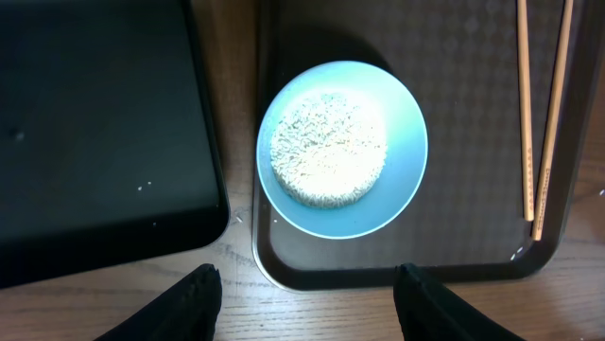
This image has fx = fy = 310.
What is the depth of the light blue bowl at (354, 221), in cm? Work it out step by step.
Actual size ≈ 12.2 cm
Edges: (342, 62), (342, 238)
Apparent size = 238 − 62 = 176 px
Depth = focal length × actual size ÷ apparent size = 310 × 12.2 ÷ 176 = 21.5 cm
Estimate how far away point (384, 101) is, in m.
0.23
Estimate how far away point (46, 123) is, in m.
0.21
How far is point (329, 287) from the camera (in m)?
0.27
